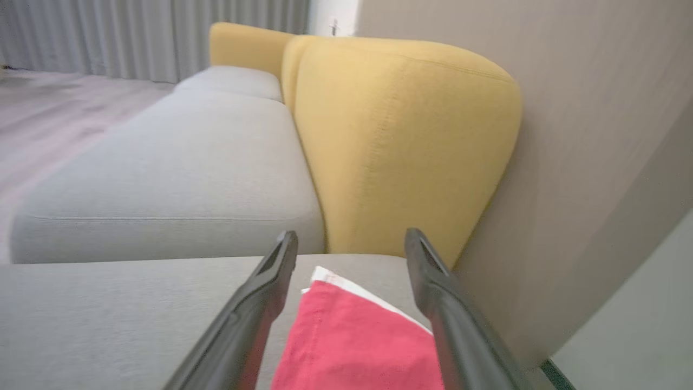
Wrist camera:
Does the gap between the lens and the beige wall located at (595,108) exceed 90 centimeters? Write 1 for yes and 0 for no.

0

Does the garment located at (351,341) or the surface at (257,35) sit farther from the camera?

the surface at (257,35)

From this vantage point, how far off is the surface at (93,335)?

approximately 23.6 centimeters

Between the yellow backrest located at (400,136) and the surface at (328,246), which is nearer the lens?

the yellow backrest located at (400,136)

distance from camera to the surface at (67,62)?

approximately 263.5 centimeters

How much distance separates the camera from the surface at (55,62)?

approximately 259.9 centimeters

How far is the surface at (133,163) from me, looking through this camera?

approximately 54.9 centimeters

